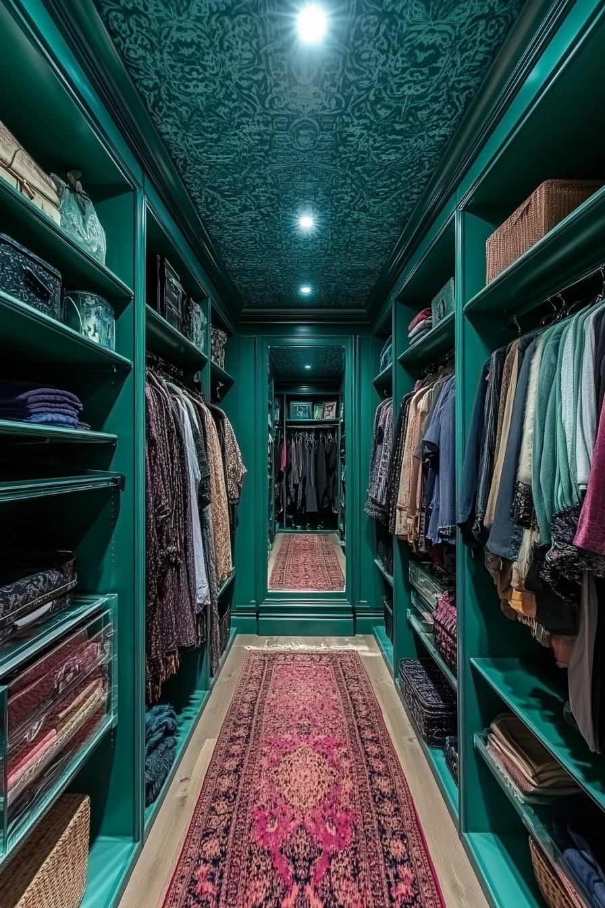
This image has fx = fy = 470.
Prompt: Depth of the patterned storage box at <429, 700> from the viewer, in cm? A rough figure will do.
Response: 156 centimetres

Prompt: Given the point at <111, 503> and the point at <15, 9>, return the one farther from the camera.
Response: The point at <111, 503>

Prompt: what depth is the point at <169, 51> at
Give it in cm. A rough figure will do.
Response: 102 centimetres

